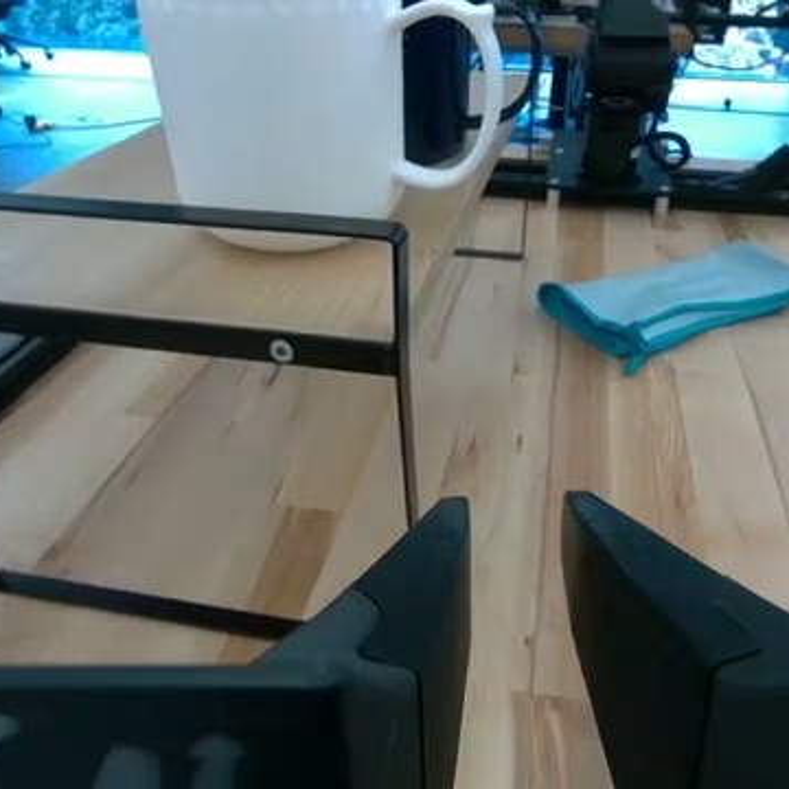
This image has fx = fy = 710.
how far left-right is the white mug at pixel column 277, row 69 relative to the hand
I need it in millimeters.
left: 62
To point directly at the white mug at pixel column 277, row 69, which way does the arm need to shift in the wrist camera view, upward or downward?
up
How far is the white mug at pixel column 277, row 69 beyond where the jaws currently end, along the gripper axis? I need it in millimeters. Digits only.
136
